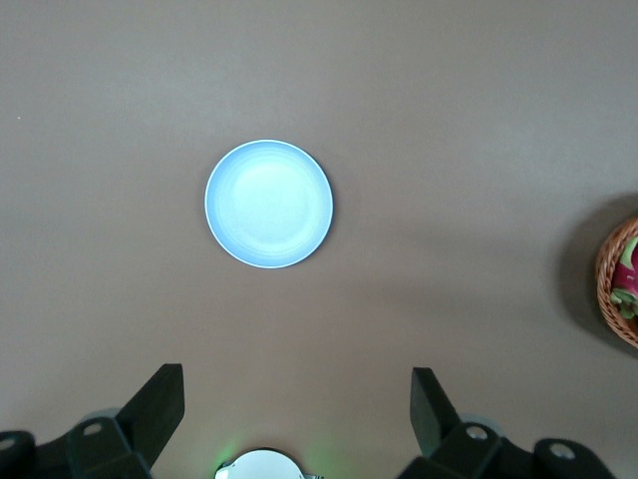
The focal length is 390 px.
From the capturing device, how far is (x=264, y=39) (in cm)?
57.2

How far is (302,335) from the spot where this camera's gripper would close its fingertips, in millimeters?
512

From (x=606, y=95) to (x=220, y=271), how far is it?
65.8cm

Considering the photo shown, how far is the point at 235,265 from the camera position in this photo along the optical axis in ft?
2.115

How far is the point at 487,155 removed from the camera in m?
0.597

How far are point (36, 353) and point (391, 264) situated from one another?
2.134 ft

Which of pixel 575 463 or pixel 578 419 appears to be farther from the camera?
pixel 578 419

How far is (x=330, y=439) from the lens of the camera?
706 mm

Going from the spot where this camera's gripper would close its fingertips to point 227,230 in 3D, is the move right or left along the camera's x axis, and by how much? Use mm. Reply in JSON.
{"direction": "left", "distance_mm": 141}

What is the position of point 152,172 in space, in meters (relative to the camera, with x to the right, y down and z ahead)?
(-0.273, -0.115, 0.617)

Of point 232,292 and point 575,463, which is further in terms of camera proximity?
point 232,292

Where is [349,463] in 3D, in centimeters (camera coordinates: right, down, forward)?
(5.1, 40.9, 71.5)

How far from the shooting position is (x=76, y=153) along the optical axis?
0.615 m

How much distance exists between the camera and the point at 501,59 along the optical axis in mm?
569

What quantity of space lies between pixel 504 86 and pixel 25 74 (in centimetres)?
73.3

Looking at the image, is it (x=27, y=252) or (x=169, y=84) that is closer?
(x=169, y=84)

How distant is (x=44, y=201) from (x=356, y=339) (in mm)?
569

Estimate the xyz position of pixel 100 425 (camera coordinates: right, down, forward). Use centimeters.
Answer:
(-6.1, 5.0, 10.5)

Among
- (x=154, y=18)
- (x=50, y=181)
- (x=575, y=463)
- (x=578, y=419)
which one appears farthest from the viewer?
(x=578, y=419)

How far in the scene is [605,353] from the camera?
657 millimetres

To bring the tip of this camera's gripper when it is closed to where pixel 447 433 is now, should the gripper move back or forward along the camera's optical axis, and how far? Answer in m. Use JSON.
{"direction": "back", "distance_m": 0.051}

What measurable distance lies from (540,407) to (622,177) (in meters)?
0.411

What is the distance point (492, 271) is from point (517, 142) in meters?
0.208

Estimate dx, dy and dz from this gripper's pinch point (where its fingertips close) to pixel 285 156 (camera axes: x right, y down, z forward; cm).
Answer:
(-4.6, -19.7, 43.1)

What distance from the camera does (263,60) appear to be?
1.898 feet

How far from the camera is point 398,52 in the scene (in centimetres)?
57.1

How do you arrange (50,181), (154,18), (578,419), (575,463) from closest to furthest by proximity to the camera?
(575,463)
(154,18)
(50,181)
(578,419)
